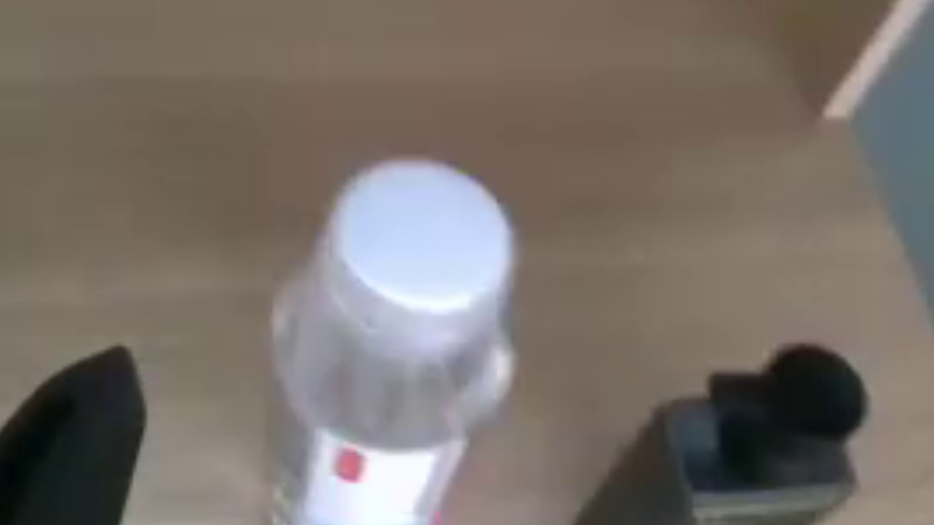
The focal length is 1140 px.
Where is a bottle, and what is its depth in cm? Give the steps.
Pixel: (386, 386)
Opposite edges: (272, 374), (510, 381)
Span in pixels = √((510 − 272)² + (381 − 374)²) = 238 px
Physical span ≈ 5.6 cm
Distance from the camera = focal length × physical span ÷ span in pixels = 1140 × 5.6 ÷ 238 = 26.8 cm
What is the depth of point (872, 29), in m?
0.531
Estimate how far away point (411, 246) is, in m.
0.233
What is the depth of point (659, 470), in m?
0.357
